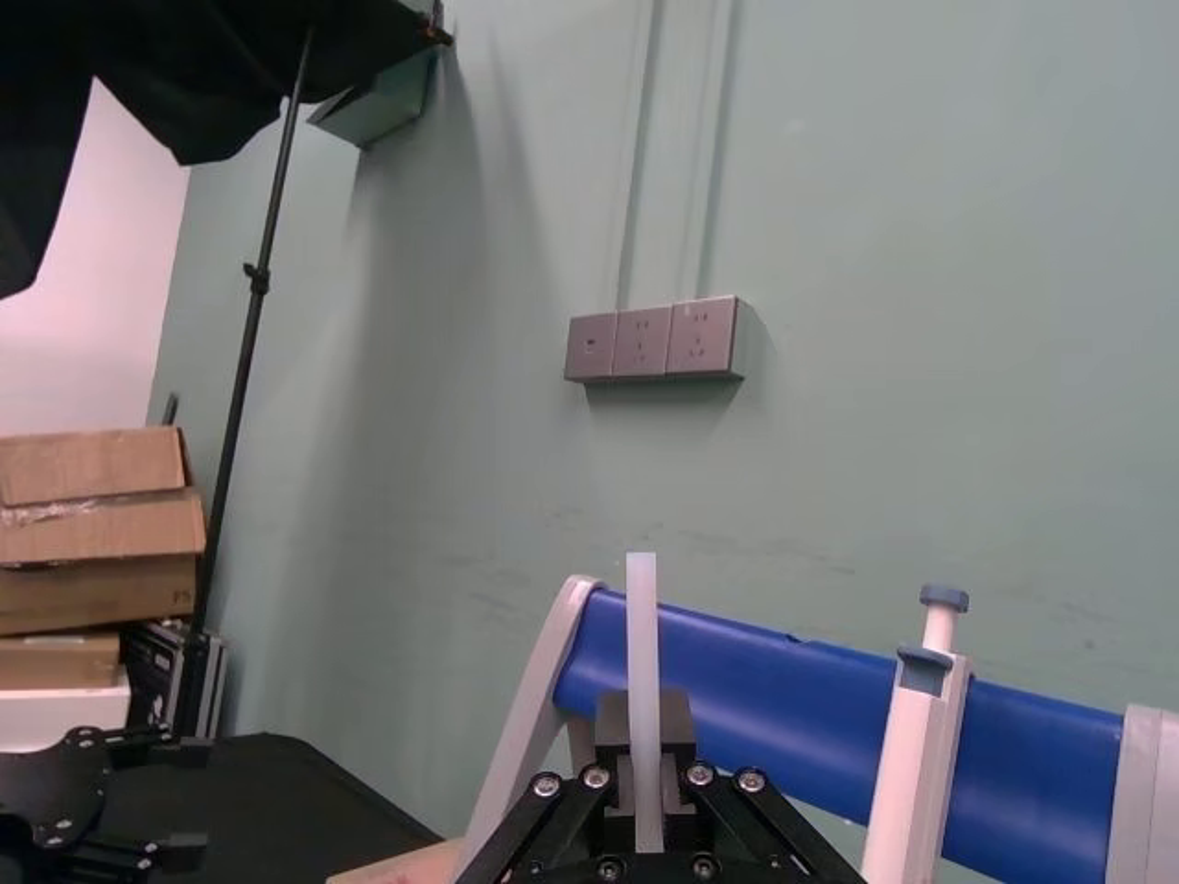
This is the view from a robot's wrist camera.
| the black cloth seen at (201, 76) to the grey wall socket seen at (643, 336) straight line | 82.7 cm |
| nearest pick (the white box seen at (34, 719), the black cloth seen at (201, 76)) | The black cloth |
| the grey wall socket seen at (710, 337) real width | 8.9 cm |
